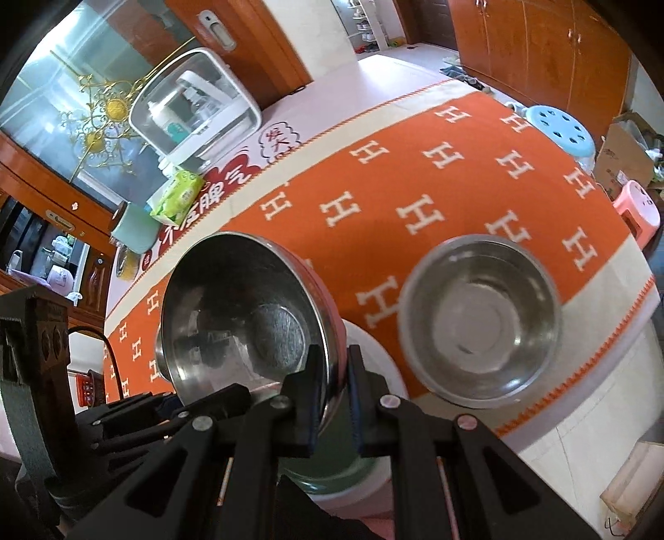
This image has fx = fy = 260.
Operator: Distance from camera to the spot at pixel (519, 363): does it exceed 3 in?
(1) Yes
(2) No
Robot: (1)
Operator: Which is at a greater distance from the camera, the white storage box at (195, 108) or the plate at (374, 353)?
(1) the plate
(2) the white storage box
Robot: (2)
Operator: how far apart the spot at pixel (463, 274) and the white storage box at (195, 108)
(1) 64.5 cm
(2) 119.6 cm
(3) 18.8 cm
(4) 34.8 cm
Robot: (1)
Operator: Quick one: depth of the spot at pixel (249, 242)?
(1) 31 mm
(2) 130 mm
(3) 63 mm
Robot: (2)
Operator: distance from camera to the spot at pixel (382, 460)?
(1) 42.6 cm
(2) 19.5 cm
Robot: (2)
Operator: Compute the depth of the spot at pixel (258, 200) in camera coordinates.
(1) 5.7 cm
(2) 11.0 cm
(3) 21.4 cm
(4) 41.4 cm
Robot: (4)
